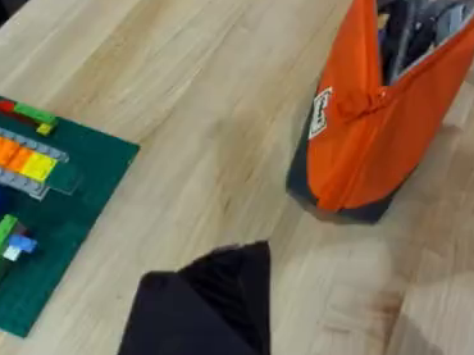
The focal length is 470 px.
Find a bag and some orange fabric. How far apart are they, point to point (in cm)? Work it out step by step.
Bag: at (422, 72), depth ≈ 30.2 cm
Orange fabric: at (384, 118), depth ≈ 28.9 cm
Offset across the image ≈ 4.3 cm
Depth offset = 30.2 - 28.9 = 1.3 cm
Distance = √(offset across the image² + depth offset²) = √(4.3² + 1.3²) = 4.5 cm
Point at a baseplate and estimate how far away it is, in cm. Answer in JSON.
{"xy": [58, 218], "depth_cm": 33.4}
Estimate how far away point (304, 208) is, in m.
0.36
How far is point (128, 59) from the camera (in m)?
0.41
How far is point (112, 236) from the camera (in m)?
0.34
